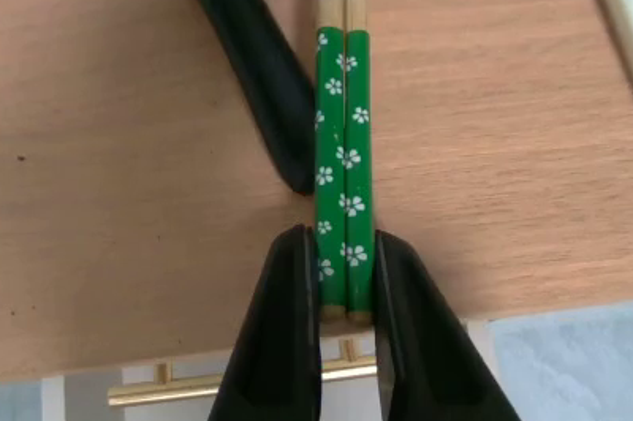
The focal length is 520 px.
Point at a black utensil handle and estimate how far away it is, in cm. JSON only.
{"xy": [271, 76], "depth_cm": 13.0}
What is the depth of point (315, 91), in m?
0.131
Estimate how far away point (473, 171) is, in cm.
13.7
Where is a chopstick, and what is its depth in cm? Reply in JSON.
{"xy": [356, 203], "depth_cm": 11.8}
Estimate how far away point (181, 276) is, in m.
0.128
